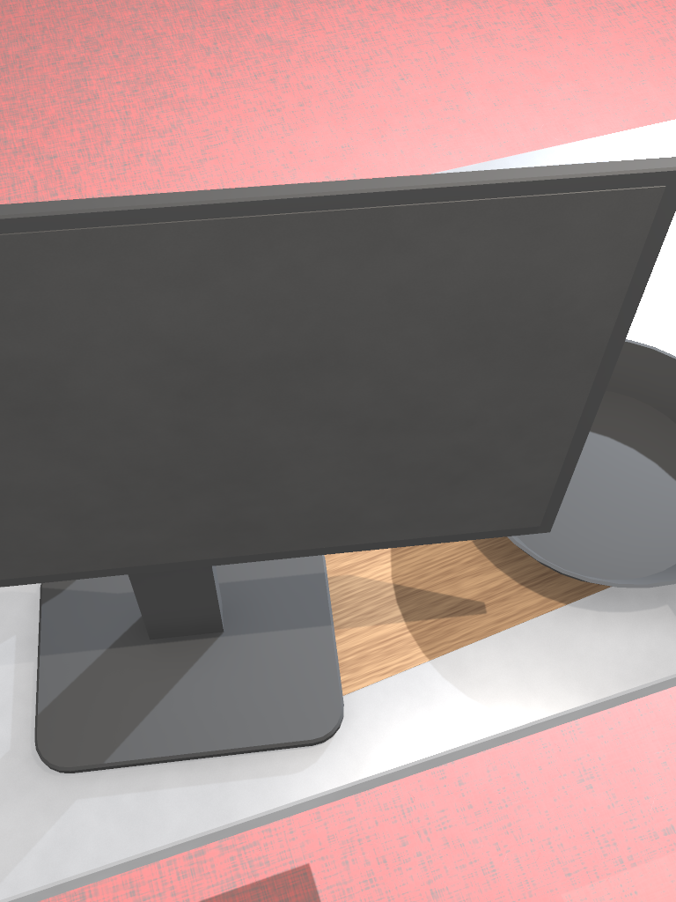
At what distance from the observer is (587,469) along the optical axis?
87.2 centimetres

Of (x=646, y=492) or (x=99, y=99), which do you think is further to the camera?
(x=99, y=99)

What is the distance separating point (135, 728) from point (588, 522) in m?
0.387

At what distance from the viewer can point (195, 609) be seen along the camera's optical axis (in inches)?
29.22

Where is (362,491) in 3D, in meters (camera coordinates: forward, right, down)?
(0.612, 0.014, 0.024)

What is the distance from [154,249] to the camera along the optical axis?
42.9cm

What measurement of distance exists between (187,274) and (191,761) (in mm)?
418

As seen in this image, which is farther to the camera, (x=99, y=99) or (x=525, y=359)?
(x=99, y=99)

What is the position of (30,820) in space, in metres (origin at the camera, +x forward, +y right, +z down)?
(0.713, -0.210, 0.253)

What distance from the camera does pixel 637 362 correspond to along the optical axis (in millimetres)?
900

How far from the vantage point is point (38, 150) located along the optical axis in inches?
93.27

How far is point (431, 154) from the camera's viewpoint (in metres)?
2.385

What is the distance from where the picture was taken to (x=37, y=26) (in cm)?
261.6

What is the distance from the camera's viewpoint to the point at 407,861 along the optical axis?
5.059 ft

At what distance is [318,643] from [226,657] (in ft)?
0.224

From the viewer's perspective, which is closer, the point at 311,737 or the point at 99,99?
the point at 311,737

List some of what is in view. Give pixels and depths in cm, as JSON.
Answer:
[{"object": "monitor", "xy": [285, 422], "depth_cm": 54.3}]

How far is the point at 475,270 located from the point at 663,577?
41.9cm
